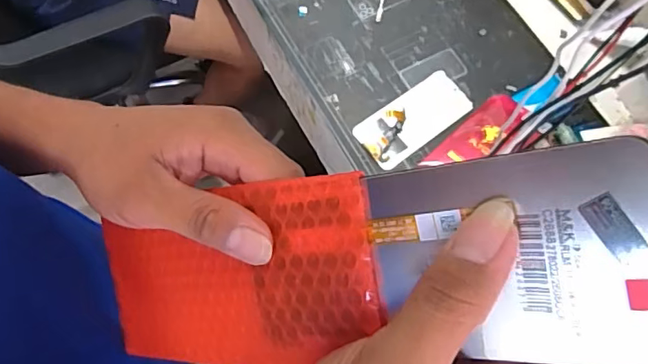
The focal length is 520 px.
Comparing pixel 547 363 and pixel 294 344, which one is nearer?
pixel 547 363

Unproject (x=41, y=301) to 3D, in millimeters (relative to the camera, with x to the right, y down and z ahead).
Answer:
(-139, 59, 239)

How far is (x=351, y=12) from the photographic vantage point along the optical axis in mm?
769

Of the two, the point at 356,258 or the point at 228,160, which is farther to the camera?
the point at 228,160

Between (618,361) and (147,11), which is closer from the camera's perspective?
(618,361)

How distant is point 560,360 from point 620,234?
4.6cm

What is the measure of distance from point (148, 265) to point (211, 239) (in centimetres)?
7.1

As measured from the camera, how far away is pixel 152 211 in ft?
0.744

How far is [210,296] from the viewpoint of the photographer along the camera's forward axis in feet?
0.830

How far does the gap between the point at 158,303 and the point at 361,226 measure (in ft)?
0.443

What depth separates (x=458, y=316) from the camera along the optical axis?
0.168 metres

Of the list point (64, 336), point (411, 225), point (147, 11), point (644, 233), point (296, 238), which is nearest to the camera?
point (644, 233)

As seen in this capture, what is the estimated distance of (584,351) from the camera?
17.7 centimetres

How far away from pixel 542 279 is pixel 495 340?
2.8 cm

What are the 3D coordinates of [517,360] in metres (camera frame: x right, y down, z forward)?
(0.065, 0.061, 0.187)

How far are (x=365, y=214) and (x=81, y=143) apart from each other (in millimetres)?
150

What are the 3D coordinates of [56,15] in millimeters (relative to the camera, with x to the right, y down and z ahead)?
(-501, -311, 905)

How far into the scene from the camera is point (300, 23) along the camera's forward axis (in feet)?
2.490

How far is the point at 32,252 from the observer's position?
24.3 centimetres

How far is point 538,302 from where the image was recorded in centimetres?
18.3

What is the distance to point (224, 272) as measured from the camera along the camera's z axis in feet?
0.806

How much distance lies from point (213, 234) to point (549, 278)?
0.425 feet

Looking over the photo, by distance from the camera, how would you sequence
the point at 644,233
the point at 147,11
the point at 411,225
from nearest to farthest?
the point at 644,233 → the point at 411,225 → the point at 147,11
